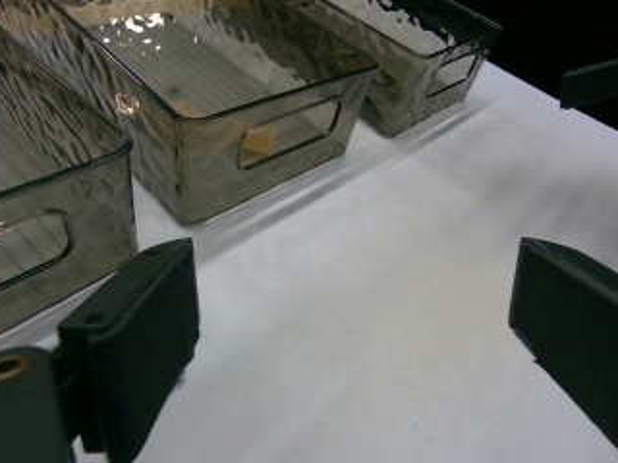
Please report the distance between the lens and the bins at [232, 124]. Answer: The camera is separated from the bins at [232, 124] by 8.4 inches.
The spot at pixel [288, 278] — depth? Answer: The estimated depth of the spot at pixel [288, 278] from the camera is 9.6 inches.
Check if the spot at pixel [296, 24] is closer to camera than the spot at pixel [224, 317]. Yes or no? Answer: No
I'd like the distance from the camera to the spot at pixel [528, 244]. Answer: From the lens, the spot at pixel [528, 244] is about 3.3 inches away.
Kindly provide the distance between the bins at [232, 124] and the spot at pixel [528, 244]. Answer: The segment joining the bins at [232, 124] and the spot at pixel [528, 244] has a length of 6.5 inches.
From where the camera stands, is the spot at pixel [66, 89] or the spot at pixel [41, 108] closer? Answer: Comparing how far the spot at pixel [66, 89] and the spot at pixel [41, 108] are from the camera, the nearer is the spot at pixel [66, 89].
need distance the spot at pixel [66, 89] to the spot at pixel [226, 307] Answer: As the crow flies, the spot at pixel [66, 89] to the spot at pixel [226, 307] is 5.1 inches.
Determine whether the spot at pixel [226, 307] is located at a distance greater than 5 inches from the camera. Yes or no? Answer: Yes
